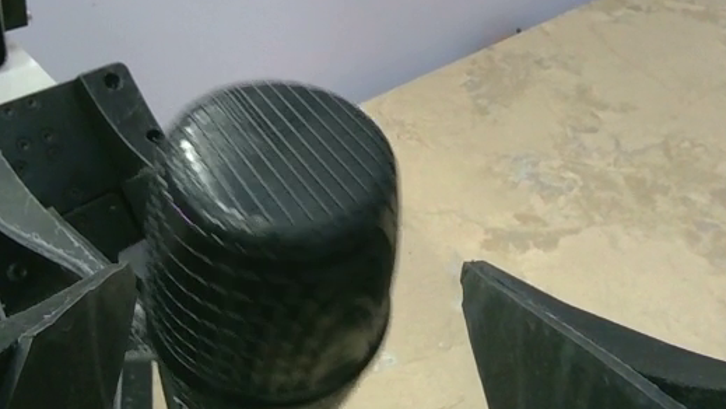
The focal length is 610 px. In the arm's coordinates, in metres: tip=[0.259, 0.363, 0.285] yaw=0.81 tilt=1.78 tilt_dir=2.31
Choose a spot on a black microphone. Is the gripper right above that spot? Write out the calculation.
Black microphone: pixel (273, 199)
Where the gripper would land: below the image
Error right in the image ~ 0.016 m
Error up in the image ~ -0.043 m (measured parallel to the ground, though from here the point appears above the landing spot)
Image right, in the arm's axes = (cos(yaw), sin(yaw)) = (cos(0.81), sin(0.81)) = (0.689, 0.724)
Image up, in the arm's axes = (-sin(yaw), cos(yaw)) = (-0.724, 0.689)
Move = error right * image right + error up * image up = 0.016 * (0.689, 0.724) + (-0.043) * (-0.724, 0.689) = (0.042, -0.018) m
Target = tip + move = (0.259, 0.363) + (0.042, -0.018) = (0.301, 0.345) m
Distance to move = sqrt(0.042**2 + (-0.018)**2) = 0.046 m
Lined up (within 0.02 m)? 0.046 >= 0.02, so no
